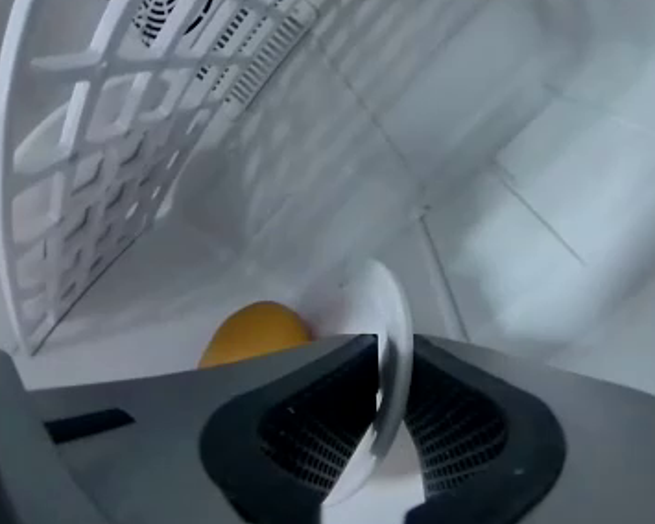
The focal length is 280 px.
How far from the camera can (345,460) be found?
97 mm

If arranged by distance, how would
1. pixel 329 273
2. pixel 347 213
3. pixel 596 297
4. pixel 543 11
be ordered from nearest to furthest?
1. pixel 596 297
2. pixel 543 11
3. pixel 347 213
4. pixel 329 273

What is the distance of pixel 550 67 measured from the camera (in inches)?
4.59

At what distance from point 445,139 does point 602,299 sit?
150mm

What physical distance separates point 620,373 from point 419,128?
7.14 inches

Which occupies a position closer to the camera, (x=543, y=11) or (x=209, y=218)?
(x=543, y=11)

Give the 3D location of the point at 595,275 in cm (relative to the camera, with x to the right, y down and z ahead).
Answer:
(9.8, 1.0, 7.6)

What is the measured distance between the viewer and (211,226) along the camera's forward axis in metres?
0.253

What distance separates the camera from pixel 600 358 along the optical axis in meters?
0.065

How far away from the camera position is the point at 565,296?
3.31 inches

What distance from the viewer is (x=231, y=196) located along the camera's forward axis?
9.17 inches

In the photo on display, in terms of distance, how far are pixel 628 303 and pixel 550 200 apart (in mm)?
64

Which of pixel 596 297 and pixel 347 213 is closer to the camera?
pixel 596 297

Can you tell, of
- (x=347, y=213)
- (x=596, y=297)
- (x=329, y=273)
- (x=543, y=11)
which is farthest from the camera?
(x=329, y=273)

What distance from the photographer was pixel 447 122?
6.59 inches

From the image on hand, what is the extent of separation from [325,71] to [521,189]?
14.8 cm

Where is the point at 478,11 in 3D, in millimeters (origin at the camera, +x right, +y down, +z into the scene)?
(90, -157, 114)

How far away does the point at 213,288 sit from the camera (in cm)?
24.8

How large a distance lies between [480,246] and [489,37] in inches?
5.53

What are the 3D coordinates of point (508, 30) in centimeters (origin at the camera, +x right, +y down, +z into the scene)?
(11.3, -14.9, 11.5)

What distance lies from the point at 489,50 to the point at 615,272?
0.521 ft

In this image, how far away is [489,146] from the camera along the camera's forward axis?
0.158 m

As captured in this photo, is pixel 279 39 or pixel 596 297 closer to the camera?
pixel 596 297
